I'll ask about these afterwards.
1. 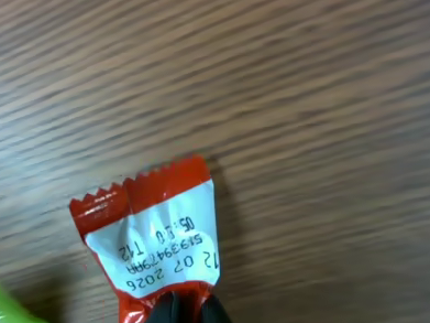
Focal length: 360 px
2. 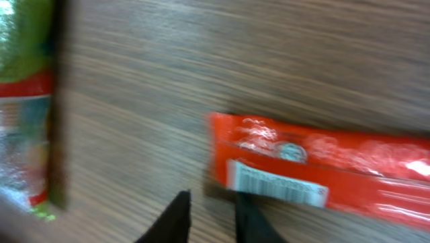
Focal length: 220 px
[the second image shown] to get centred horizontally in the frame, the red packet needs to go left.
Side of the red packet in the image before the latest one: left.
